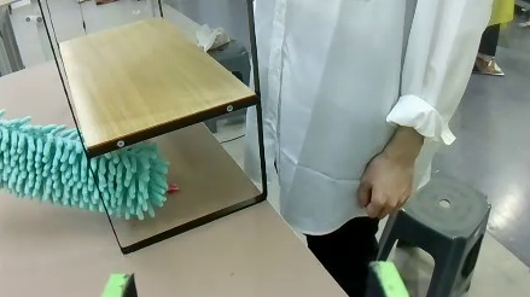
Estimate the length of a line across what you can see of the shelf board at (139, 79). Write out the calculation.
Actual span ≈ 19.6 cm
Opposite edges: (73, 101), (209, 56)
Span in pixels = √((209 - 73)² + (101 - 56)²) = 143 px
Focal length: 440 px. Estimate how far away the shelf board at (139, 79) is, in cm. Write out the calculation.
Depth = focal length × actual span / span in pixels = 440 × 19.6 / 143 = 60.3 cm
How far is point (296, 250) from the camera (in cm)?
50.7
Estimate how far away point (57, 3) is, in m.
5.121
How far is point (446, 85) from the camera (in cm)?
54.1
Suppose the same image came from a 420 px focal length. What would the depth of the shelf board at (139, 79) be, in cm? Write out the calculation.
Depth = focal length × actual span / span in pixels = 420 × 19.6 / 143 = 57.6 cm
